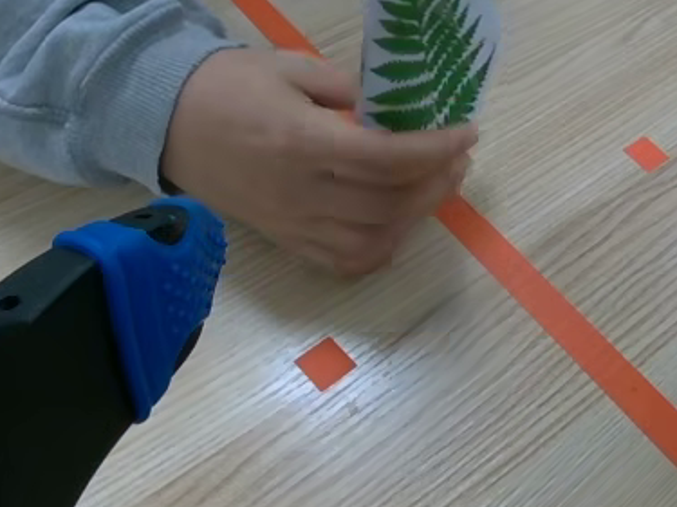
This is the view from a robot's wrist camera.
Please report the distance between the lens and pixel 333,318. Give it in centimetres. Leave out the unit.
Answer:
33.4
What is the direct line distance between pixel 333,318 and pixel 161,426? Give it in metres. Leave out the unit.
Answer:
0.087
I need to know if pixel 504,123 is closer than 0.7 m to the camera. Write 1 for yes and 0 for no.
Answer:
1
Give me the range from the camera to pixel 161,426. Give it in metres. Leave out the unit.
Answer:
0.311
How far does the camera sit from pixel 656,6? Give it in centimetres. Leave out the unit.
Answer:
44.1
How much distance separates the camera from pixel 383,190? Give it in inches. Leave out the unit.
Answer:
11.5
